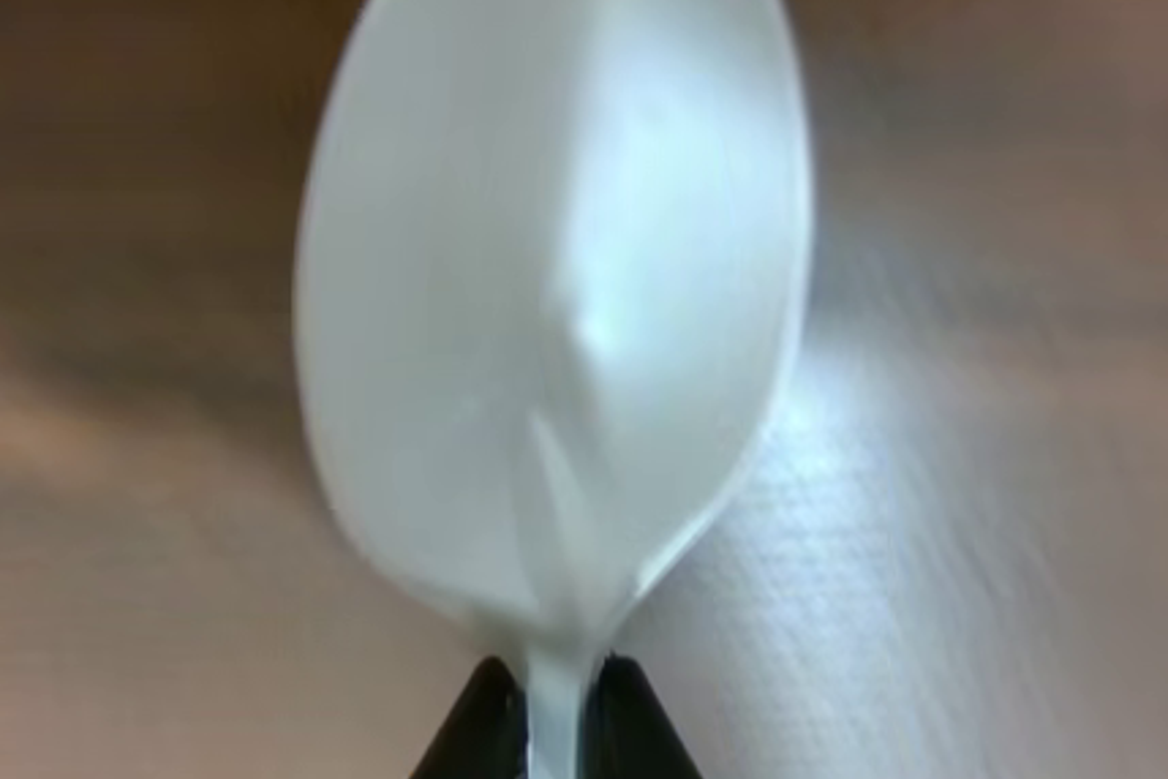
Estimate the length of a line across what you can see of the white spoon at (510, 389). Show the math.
Physical span: about 4.1 cm
Endpoints: (303, 389), (777, 389)
Span in pixels = 777 - 303 = 474 px
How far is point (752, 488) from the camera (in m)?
0.084
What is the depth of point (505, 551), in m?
0.089
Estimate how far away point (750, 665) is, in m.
0.101
